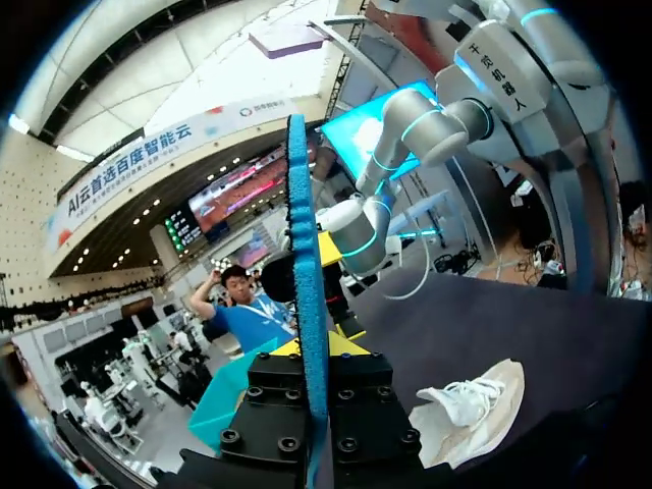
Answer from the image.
What distance is the spot at [410, 105] from the camera at (cm)?
Answer: I'd say 35 cm.
What distance is the spot at [462, 401] from the camera at (cm)?
Answer: I'd say 16 cm.
What distance is the spot at [179, 313] from the camera at (cm)?
Answer: I'd say 596 cm.
What distance is the spot at [286, 88] from the camera at (cm)?
Answer: I'd say 483 cm.
What distance is the spot at [454, 194] from the camera at (cm)?
Answer: I'd say 172 cm.
What distance is the spot at [390, 332] from the camera at (cm)?
Answer: I'd say 61 cm.
distance from the spot at [339, 82] to the spot at [410, 105] (cm)?
Answer: They're about 534 cm apart.
how about the spot at [339, 82], is it farther than 300 cm from the camera
Answer: Yes.
